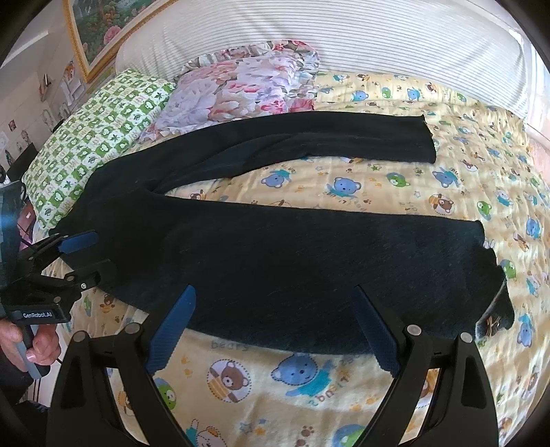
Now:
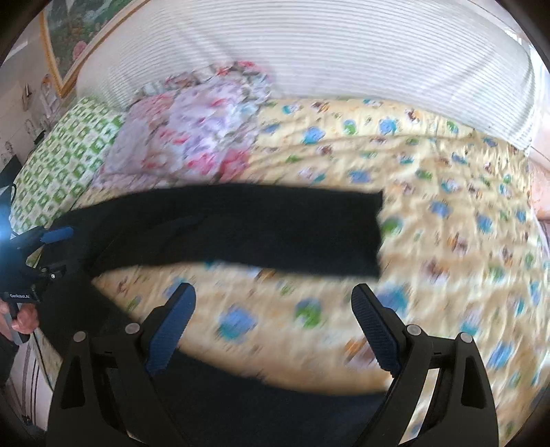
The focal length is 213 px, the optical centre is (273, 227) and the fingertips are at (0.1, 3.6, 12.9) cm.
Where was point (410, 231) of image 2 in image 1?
[445, 145]
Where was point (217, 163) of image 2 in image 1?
[286, 109]
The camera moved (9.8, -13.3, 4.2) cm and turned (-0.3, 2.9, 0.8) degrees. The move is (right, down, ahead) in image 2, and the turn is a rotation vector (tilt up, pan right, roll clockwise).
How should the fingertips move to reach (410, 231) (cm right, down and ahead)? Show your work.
In image 1: (445, 145)
Lens distortion: too large to triangulate
Depth ≈ 19.5 cm
Right of the camera ≈ 14.9 cm
Down from the camera ≈ 0.5 cm
Offset = (right, down, depth) - fingertips = (14.9, 0.5, 19.5) - (0.1, 3.6, 12.9) = (14.8, -3.1, 6.6) cm
Would the fingertips close on that exact spot? no
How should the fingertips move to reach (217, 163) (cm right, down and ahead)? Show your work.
In image 1: (286, 109)
Lens distortion: too large to triangulate
Depth ≈ 33.4 cm
Right of the camera ≈ -9.3 cm
Down from the camera ≈ -10.6 cm
Offset = (right, down, depth) - fingertips = (-9.3, -10.6, 33.4) - (0.1, 3.6, 12.9) = (-9.4, -14.2, 20.5) cm
Would the fingertips close on that exact spot? no
